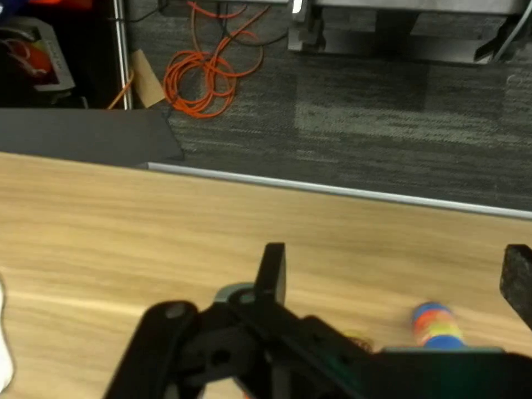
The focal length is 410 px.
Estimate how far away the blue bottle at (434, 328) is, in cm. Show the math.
Actual size: about 3.3 cm
Edge pixels: (414, 337), (456, 320)
Size in the image = sqrt((456 - 414)^2 + (337 - 320)^2) = 45 px
Distance = focal length * actual size / size in the image = 410 * 3.3 / 45 = 30.1 cm
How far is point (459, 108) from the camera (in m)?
1.333
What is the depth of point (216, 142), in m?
1.475
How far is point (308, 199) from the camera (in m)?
0.317
